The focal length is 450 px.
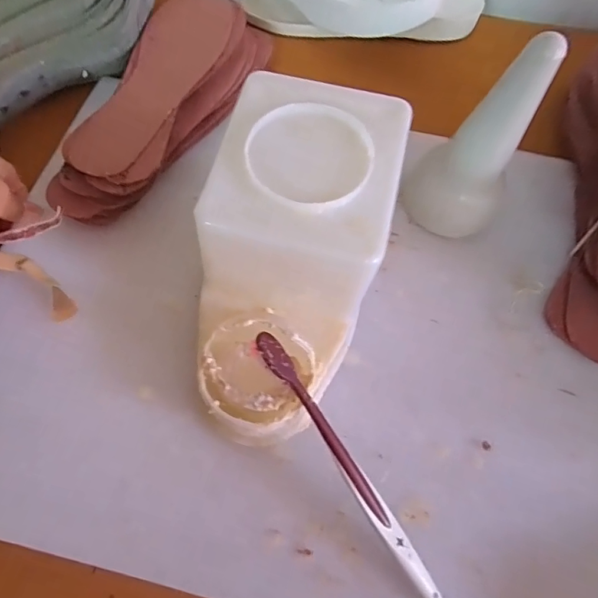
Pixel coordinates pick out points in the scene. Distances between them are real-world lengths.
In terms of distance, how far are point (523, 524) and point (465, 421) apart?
6.6 centimetres

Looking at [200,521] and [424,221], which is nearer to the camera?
[200,521]

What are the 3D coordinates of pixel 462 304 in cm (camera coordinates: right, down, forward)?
(11.5, 0.4, 34.0)

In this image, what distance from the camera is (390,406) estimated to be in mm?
310

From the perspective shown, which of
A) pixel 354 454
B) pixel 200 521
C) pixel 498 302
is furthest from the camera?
pixel 498 302

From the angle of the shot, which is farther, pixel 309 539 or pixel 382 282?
pixel 382 282

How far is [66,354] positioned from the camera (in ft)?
0.955

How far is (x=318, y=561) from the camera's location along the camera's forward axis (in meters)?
0.265

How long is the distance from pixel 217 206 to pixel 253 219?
0.76 inches

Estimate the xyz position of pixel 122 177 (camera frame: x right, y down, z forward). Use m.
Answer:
(-0.128, -0.087, 0.311)

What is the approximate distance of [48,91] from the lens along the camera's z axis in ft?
1.277

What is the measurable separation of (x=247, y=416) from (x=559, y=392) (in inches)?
8.51

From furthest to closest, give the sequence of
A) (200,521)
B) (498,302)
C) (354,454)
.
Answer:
(498,302) → (354,454) → (200,521)

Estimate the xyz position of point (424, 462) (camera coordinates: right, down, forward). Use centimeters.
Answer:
(7.8, 10.5, 29.7)

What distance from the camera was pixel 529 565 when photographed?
0.923ft

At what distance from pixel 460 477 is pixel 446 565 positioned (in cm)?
5.2

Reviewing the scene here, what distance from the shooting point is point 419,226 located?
1.216 ft

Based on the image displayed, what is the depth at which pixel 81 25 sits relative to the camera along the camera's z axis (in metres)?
0.363

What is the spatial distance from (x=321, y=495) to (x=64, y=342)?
19.7 cm

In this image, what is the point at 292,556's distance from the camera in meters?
0.263

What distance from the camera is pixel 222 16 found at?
1.327 ft

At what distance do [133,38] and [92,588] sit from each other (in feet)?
1.370
